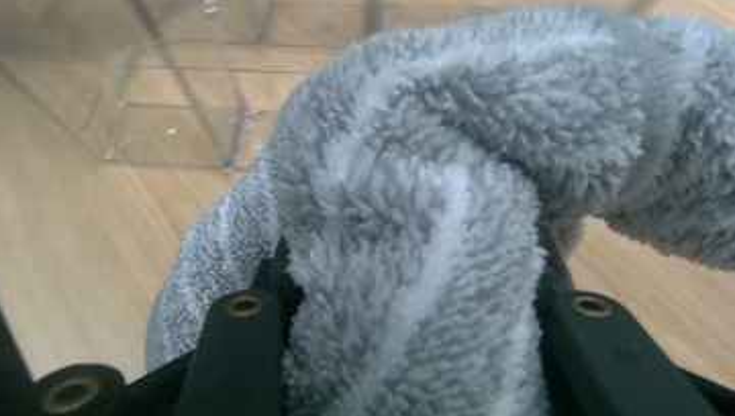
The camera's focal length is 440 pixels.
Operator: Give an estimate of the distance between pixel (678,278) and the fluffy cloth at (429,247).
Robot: Approx. 20.9 cm.
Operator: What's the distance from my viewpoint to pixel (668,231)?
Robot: Approx. 8.7 cm.
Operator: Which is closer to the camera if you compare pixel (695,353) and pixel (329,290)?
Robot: Pixel (329,290).
